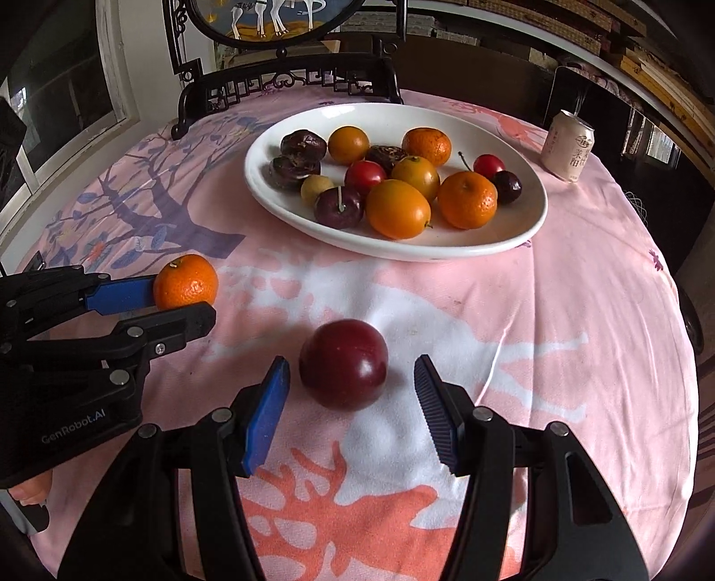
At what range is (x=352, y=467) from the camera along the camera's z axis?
0.103 metres

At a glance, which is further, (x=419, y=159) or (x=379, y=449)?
(x=419, y=159)

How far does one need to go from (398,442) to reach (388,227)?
0.378 feet

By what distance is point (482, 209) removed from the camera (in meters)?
0.156

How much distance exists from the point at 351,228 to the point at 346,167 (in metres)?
0.090

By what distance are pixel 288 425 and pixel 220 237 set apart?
14.0cm

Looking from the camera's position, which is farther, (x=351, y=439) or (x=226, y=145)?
(x=226, y=145)

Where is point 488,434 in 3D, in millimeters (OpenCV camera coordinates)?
(39, 41, 65)

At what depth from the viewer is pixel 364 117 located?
0.898 feet

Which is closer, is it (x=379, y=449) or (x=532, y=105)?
(x=379, y=449)

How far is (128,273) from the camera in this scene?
0.546ft

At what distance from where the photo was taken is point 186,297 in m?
0.115

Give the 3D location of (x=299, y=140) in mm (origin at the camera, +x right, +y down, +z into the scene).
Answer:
(-45, -123, 196)

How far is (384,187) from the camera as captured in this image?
155 mm

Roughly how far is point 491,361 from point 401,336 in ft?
0.168

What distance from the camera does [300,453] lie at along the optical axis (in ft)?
0.350

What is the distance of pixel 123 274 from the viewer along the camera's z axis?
0.166 meters

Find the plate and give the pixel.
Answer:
(268, 197)
